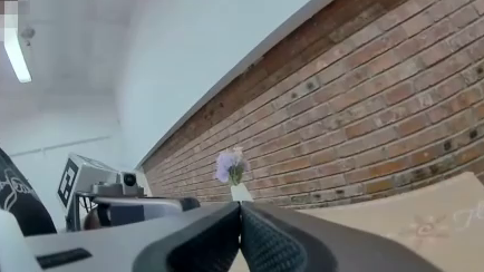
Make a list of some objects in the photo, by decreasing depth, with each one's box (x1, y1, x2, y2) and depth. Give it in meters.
white vase: [231, 183, 253, 202]; 0.585 m
purple flower: [215, 147, 248, 185]; 0.573 m

